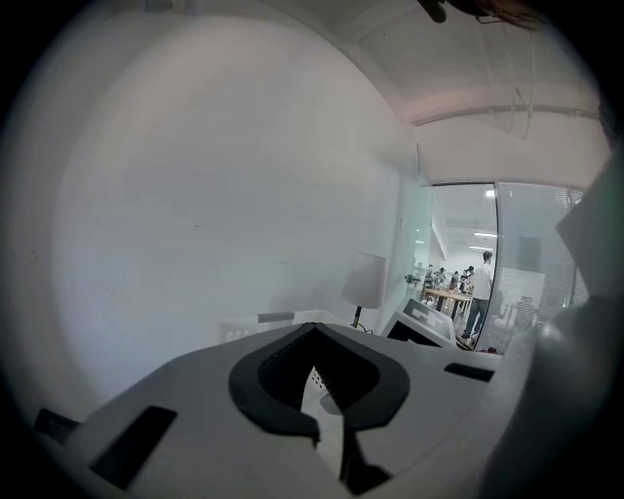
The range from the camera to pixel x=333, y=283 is 66.9 centimeters.
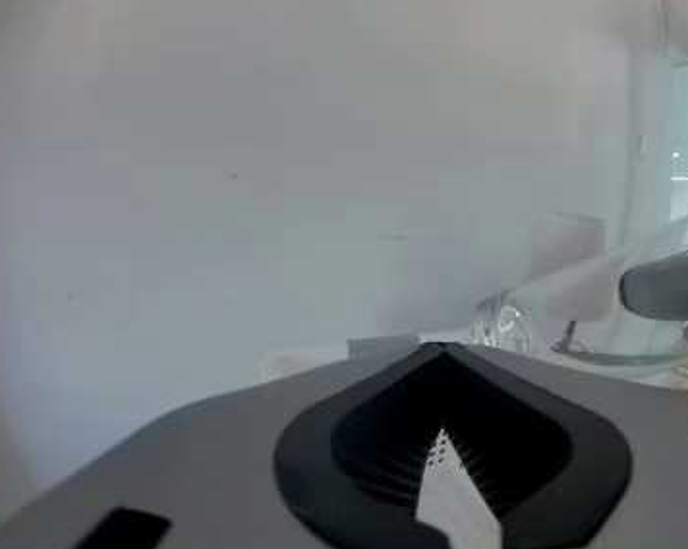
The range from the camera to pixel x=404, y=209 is 50.5 centimeters.
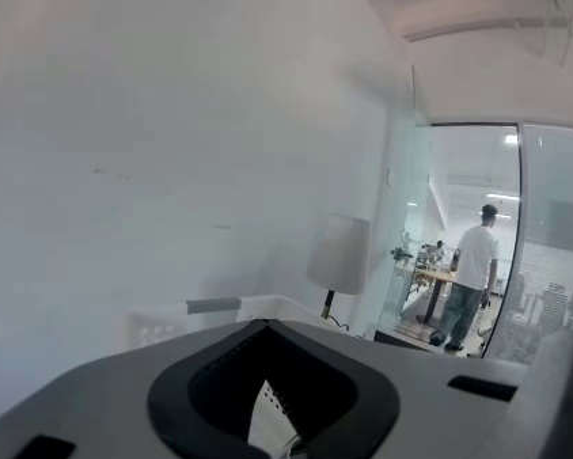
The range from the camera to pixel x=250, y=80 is 44.6 centimeters.
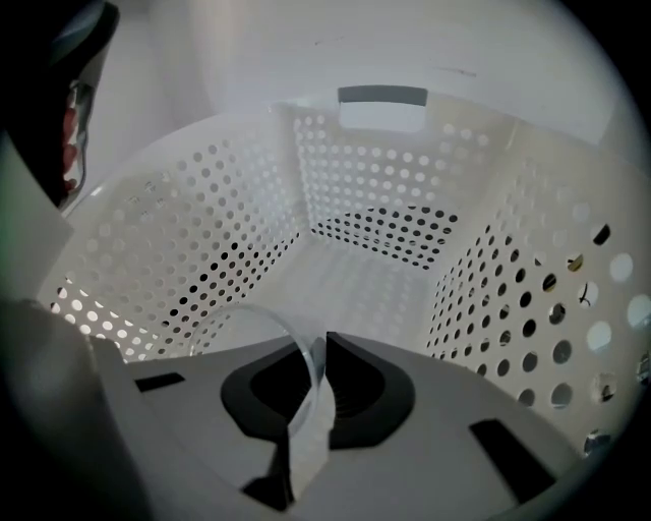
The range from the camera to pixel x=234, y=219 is 15.0 centimeters.
